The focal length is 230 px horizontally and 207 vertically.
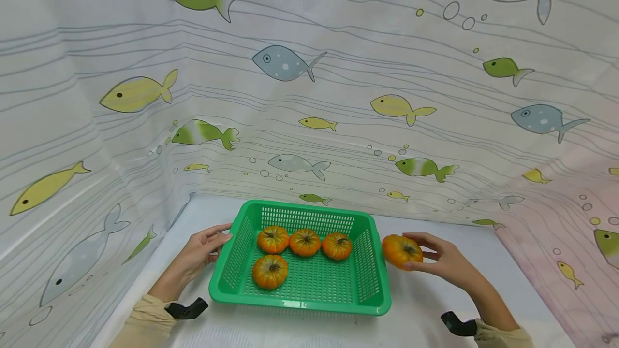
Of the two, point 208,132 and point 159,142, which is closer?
point 159,142

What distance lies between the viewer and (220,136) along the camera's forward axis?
0.547 m

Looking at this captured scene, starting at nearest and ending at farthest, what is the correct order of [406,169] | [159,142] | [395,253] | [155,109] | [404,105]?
[155,109] < [159,142] < [395,253] < [404,105] < [406,169]

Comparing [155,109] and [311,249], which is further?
[311,249]

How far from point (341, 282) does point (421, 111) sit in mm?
489

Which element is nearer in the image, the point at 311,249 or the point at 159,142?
the point at 159,142

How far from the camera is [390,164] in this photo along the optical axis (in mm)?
611

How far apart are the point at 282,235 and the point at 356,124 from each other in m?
0.357

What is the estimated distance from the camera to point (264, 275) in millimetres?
487

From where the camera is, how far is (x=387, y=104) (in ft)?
1.666

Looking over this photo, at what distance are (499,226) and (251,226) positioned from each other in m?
0.813

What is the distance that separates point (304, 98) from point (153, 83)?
10.73 inches

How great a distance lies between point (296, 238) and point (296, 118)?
0.332m

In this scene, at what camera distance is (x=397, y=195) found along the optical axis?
2.237ft

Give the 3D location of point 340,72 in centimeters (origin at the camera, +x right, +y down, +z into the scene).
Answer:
(5.3, -23.3, 46.5)

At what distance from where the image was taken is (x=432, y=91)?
1.612ft

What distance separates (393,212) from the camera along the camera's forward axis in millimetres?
740

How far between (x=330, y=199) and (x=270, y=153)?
249 mm

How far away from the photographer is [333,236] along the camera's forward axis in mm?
591

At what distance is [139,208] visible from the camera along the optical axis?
0.447 meters

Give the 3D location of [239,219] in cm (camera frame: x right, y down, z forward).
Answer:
(-17.5, 11.8, 53.3)

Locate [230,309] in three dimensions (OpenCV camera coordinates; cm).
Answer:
(-17.3, 31.5, 47.3)

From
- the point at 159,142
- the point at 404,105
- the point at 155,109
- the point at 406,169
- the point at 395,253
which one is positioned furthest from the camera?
the point at 406,169
